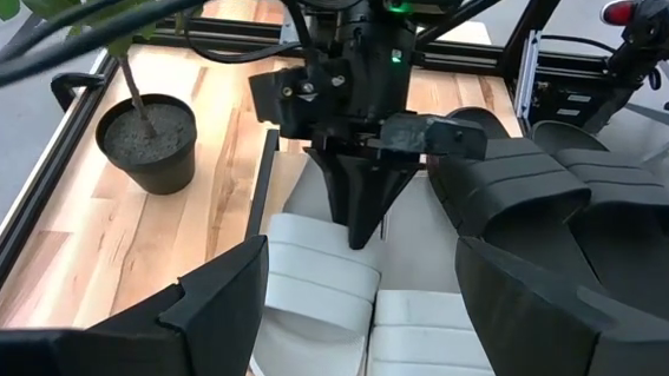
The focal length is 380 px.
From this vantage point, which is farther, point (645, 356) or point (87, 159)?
point (87, 159)

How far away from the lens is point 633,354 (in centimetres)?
5.3

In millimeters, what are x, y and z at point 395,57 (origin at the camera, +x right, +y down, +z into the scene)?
(38, -81, 234)

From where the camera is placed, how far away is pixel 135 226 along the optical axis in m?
0.51

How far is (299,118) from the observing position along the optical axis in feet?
0.74

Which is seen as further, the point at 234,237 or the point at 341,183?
the point at 234,237

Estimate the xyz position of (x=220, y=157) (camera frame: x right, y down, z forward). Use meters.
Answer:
(-0.178, -0.048, 0.590)

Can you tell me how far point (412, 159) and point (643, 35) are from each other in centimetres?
73.7

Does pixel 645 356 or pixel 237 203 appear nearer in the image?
pixel 645 356

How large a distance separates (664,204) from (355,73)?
1.074ft

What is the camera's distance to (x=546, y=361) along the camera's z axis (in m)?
0.07

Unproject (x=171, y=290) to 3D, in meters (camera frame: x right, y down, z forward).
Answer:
(-0.030, 0.019, 0.071)

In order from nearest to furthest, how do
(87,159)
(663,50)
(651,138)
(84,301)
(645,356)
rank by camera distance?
(645,356)
(84,301)
(87,159)
(663,50)
(651,138)

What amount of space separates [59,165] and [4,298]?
193 millimetres

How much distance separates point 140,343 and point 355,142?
210mm

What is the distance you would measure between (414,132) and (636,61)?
2.537 ft

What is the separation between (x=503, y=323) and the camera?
84mm

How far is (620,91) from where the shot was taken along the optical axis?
77.2 cm

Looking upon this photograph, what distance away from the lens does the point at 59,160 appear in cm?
54.5

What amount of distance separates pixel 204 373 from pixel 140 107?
0.46m

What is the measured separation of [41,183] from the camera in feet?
1.72

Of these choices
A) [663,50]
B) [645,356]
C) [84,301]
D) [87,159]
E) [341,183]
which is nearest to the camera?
[645,356]

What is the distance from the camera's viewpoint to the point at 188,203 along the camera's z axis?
0.54 metres
